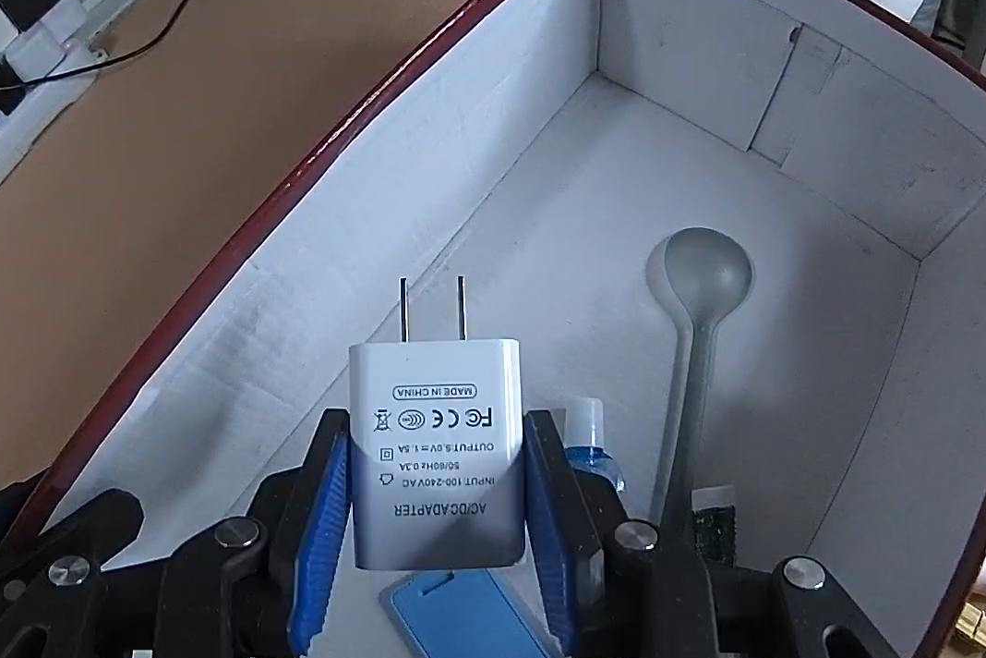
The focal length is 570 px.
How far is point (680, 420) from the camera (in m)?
0.18
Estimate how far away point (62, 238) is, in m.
0.27
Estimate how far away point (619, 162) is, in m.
0.23
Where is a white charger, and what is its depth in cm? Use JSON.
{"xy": [434, 410], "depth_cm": 10.8}
